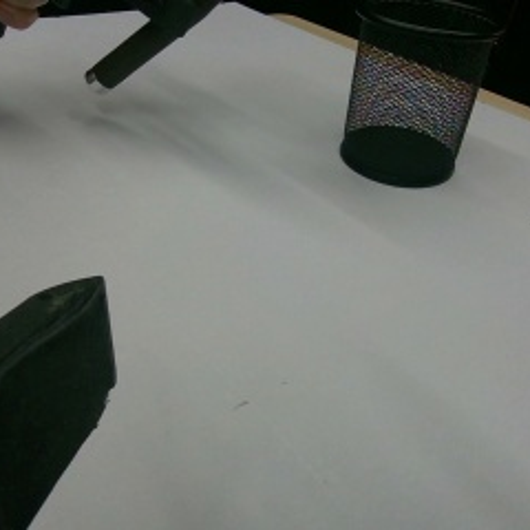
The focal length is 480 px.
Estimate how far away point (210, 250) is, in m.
0.251
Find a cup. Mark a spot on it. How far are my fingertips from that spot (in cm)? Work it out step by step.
Where the fingertips would meet: at (339, 301), depth ≈ 11.2 cm
Cup: at (427, 38), depth ≈ 26.3 cm
Forward = object depth - fingertip depth = 26.3 - 11.2 = 15.1 cm
Right of the fingertips ≈ 6.1 cm
Down from the fingertips ≈ -13.4 cm
Straight-line distance = √(forward² + right² + down²) = √(15.1² + 6.1² + (-13.4)²) = 21.1 cm
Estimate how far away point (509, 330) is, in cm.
22.5
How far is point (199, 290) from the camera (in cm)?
22.7
